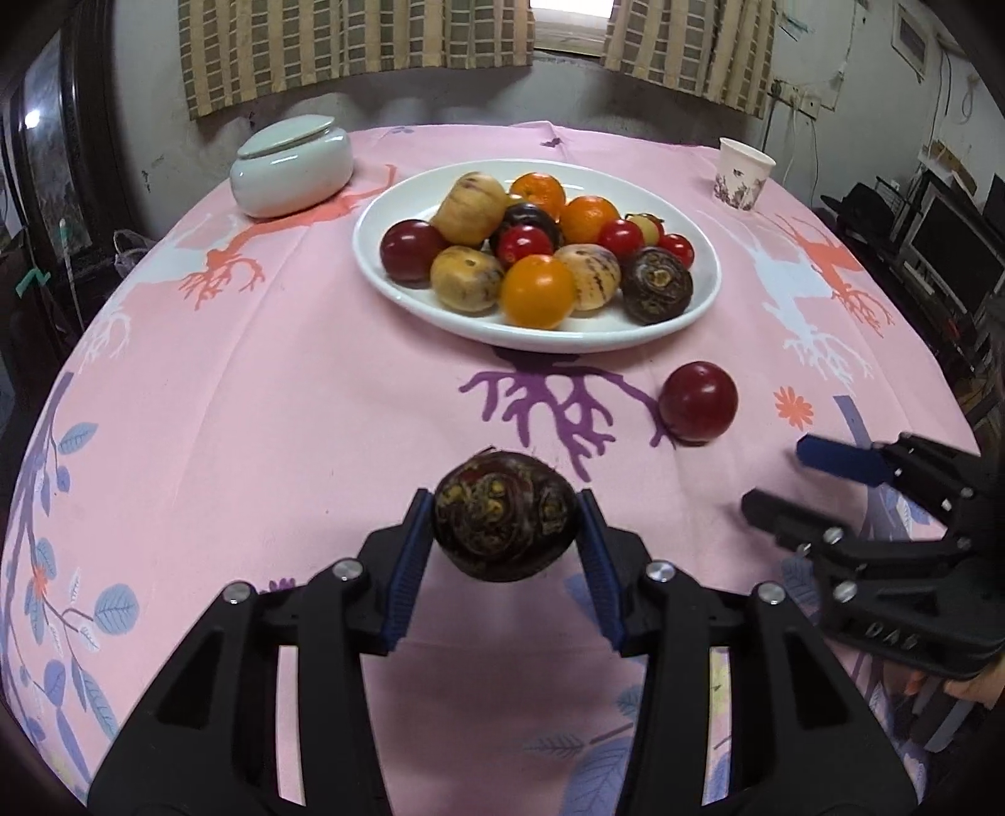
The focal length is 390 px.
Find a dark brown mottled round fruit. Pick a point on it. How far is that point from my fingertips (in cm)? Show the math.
Where the fingertips would meet: pixel (501, 499), depth ~ 13.1 cm
Dark brown mottled round fruit: pixel (504, 514), depth ~ 10.2 cm
Forward = object depth - fingertip depth = 10.2 - 13.1 = -2.9 cm
Right of the fingertips ~ 0.1 cm
Down from the fingertips ~ -0.3 cm
Distance = sqrt(forward**2 + right**2 + down**2) = sqrt((-2.9)**2 + 0.1**2 + (-0.3)**2) = 2.9 cm
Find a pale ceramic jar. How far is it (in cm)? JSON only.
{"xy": [298, 160], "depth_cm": 27.5}
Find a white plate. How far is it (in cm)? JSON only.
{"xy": [427, 188], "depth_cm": 29.0}
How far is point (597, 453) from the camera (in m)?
0.17
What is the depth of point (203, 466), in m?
0.15
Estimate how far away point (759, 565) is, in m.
0.14
